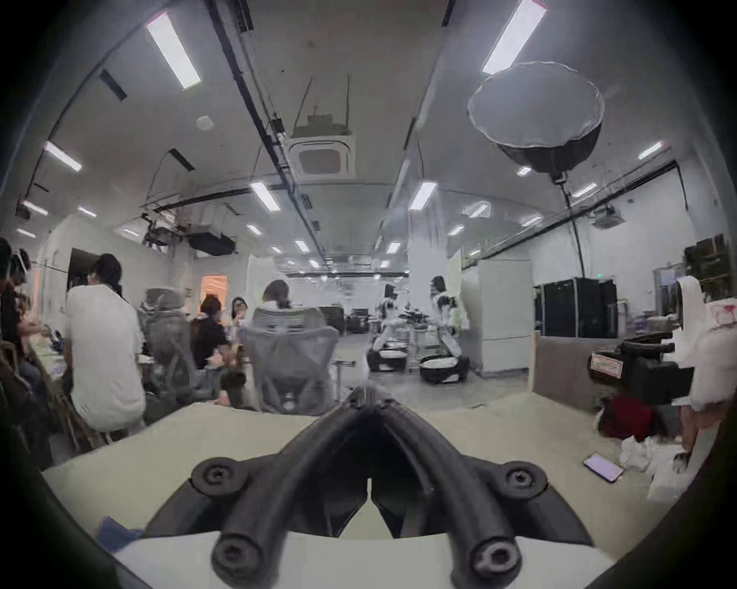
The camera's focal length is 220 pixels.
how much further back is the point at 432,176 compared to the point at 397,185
2.4 ft
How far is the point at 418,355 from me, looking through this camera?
13.0 ft
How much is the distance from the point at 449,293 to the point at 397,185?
10.6 ft
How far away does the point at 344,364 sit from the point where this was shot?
13.4 ft
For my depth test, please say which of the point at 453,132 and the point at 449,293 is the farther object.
the point at 453,132
